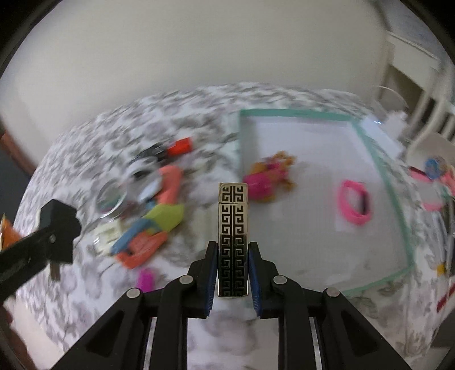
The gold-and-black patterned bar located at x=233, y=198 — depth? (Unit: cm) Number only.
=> 11.5
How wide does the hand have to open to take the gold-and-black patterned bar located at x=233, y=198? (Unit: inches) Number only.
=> 0.7
